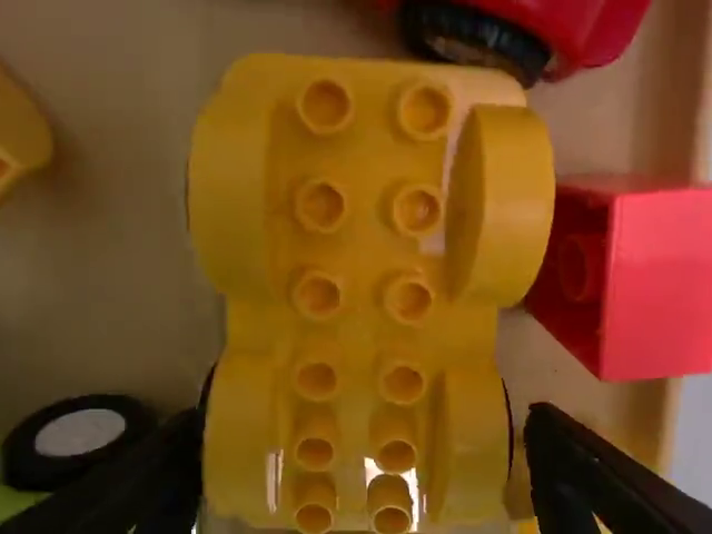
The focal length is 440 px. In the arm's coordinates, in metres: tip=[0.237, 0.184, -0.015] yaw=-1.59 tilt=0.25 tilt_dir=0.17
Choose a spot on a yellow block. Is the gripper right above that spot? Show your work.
Yellow block: pixel (364, 238)
Going straight down, the gripper lands at: (367, 428)
Gap right in the picture ≈ 0.000 m
Gap up in the picture ≈ 0.044 m
Picture right, in the arm's axes = (cos(yaw), sin(yaw)) = (cos(-1.59), sin(-1.59)) = (-0.019, -1.000)
Picture up, in the arm's axes = (-sin(yaw), cos(yaw)) = (1.000, -0.019)
Move = gap right · picture right + gap up · picture up = 0.000 · (-0.019, -1.000) + 0.044 · (1.000, -0.019) = (0.044, -0.001) m
Goal = tip + move = (0.237, 0.184) + (0.044, -0.001) = (0.281, 0.183) m
Distance to move = √(0.044² + (-0.001)²) = 0.044 m
Lined up (within 0.02 m)? 0.044 ≥ 0.02, so no
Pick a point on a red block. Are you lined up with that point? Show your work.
Red block: pixel (621, 292)
Going straight down, the gripper lands at: (367, 428)
Gap right in the picture ≈ 0.041 m
Gap up in the picture ≈ 0.036 m
Picture right, in the arm's axes = (cos(yaw), sin(yaw)) = (cos(-1.59), sin(-1.59)) = (-0.019, -1.000)
Picture up, in the arm's axes = (-sin(yaw), cos(yaw)) = (1.000, -0.019)
Move = gap right · picture right + gap up · picture up = 0.041 · (-0.019, -1.000) + 0.036 · (1.000, -0.019) = (0.035, -0.042) m
Goal = tip + move = (0.237, 0.184) + (0.035, -0.042) = (0.272, 0.142) m
Distance to move = √(0.035² + (-0.042)²) = 0.055 m
Lined up (within 0.02 m)? 0.055 ≥ 0.02, so no
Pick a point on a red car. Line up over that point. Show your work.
Red car: pixel (535, 39)
Going straight down, the gripper lands at: (367, 428)
Gap right in the picture ≈ 0.027 m
Gap up in the picture ≈ 0.075 m
Picture right, in the arm's axes = (cos(yaw), sin(yaw)) = (cos(-1.59), sin(-1.59)) = (-0.019, -1.000)
Picture up, in the arm's axes = (-sin(yaw), cos(yaw)) = (1.000, -0.019)
Move = gap right · picture right + gap up · picture up = 0.027 · (-0.019, -1.000) + 0.075 · (1.000, -0.019) = (0.074, -0.028) m
Goal = tip + move = (0.237, 0.184) + (0.074, -0.028) = (0.311, 0.156) m
Distance to move = √(0.074² + (-0.028)²) = 0.079 m
Already lined up (within 0.02 m)? 0.079 ≥ 0.02, so no
